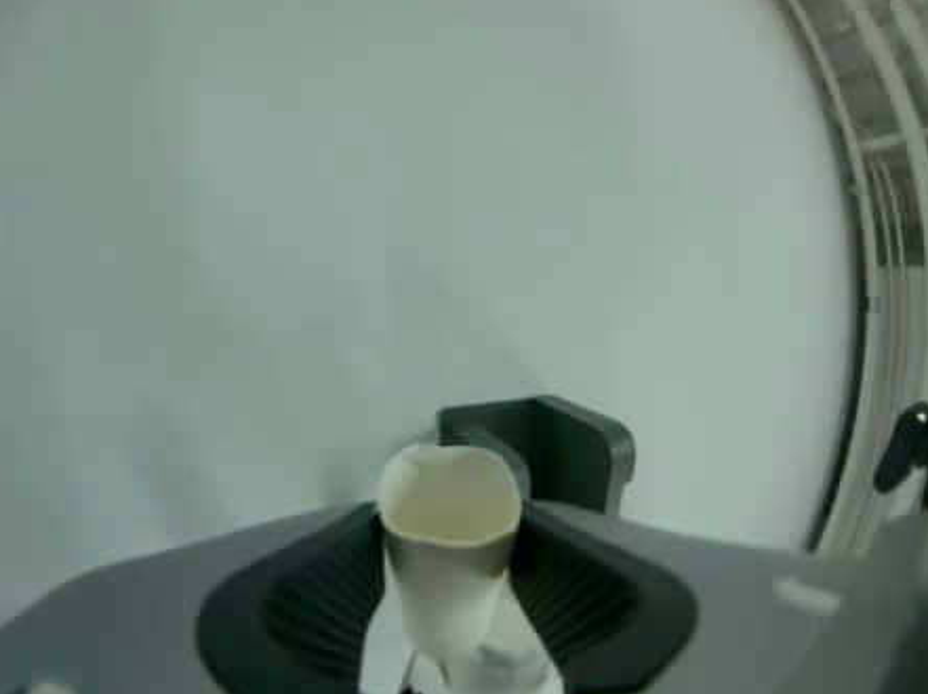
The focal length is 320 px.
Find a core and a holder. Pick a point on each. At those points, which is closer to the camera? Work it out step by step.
Core: at (449, 549), depth ≈ 9.0 cm
Holder: at (558, 448), depth ≈ 21.1 cm
Depths: 9.0 < 21.1
Closer: core
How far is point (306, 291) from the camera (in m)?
0.20
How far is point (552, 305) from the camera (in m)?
0.23
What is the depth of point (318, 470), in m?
0.21
